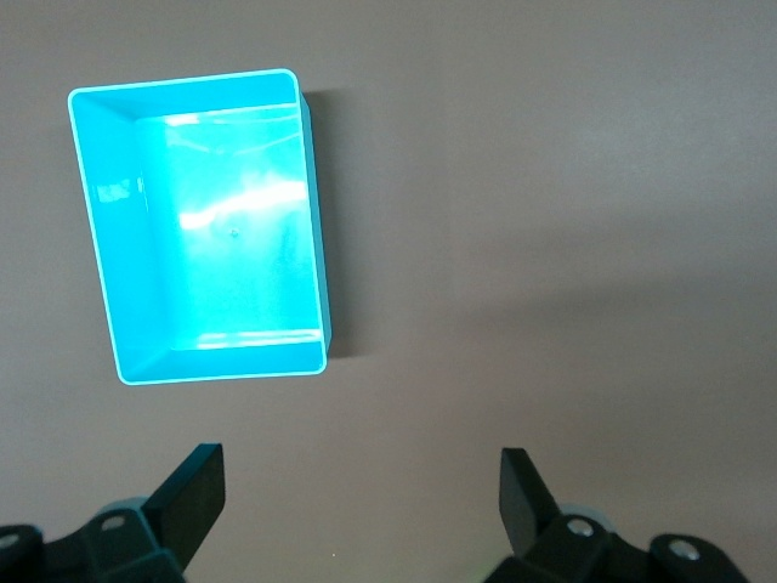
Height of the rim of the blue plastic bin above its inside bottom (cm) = 9 cm
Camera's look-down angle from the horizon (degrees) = 80°
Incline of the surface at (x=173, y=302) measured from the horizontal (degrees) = 1°
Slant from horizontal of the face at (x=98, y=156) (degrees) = 89°
